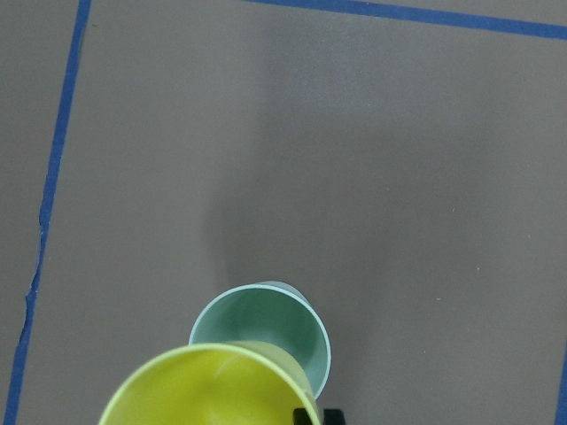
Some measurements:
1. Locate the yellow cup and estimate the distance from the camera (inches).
x=208, y=390, 8.0 inches
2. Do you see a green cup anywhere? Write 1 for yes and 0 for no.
1
